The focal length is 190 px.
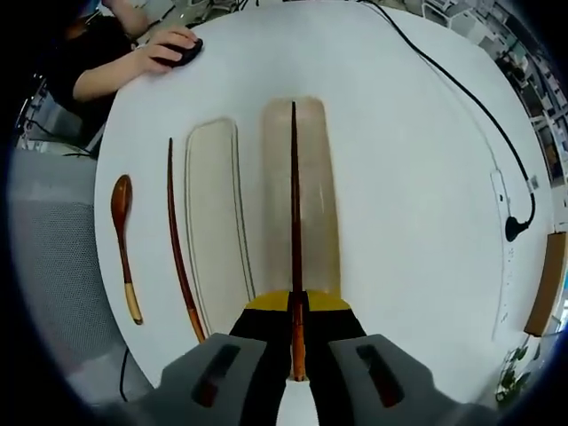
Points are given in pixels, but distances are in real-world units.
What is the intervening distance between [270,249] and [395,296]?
0.387ft

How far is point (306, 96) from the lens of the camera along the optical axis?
16.3 cm

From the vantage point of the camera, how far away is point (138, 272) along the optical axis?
0.15m

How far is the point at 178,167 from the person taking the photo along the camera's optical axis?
15.8 cm

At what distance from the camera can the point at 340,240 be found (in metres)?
0.14

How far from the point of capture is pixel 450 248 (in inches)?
5.42

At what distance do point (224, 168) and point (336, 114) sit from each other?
0.376ft

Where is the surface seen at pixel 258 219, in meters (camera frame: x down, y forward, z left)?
(0.009, 0.148, 0.028)

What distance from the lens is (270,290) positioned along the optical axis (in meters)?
0.14

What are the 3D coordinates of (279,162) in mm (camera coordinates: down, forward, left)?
(-37, 150, 12)

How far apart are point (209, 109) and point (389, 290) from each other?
24.8 centimetres

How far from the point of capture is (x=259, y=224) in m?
0.15

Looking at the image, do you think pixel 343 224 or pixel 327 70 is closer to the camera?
pixel 343 224

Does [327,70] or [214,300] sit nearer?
[214,300]

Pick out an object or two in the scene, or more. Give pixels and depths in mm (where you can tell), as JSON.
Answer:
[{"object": "white table", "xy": [418, 177], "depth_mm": 148}, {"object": "wooden spoon", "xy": [122, 247]}, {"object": "loose chopstick", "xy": [176, 240], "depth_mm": 149}, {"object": "open case", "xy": [315, 195], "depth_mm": 143}]

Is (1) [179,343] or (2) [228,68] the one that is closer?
(1) [179,343]

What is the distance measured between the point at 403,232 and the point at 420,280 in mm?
51

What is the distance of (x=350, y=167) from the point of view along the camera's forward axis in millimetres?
152
